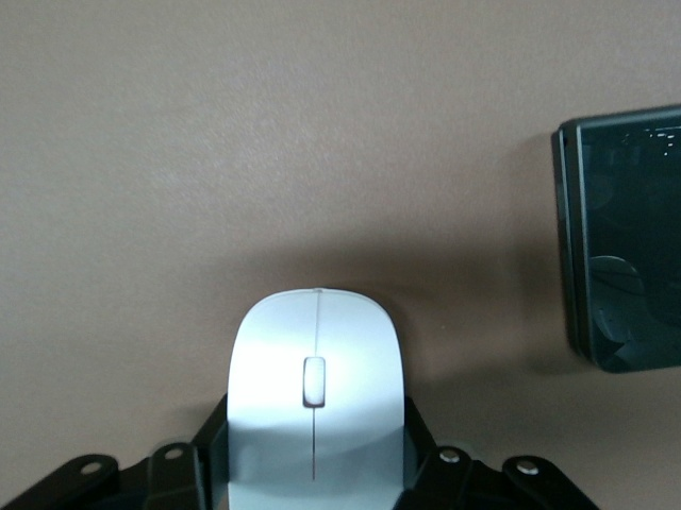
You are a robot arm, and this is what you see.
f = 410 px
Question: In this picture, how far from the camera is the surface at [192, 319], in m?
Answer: Somewhere near 0.150 m.

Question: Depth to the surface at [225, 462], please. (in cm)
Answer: 13.7 cm.

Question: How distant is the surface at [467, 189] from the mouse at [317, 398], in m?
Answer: Around 0.087 m, point to point.

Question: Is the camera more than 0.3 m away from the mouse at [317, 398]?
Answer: No.

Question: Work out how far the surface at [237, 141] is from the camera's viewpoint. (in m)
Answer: That's 0.142 m.

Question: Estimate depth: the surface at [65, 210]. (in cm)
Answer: I'd say 14.6 cm.

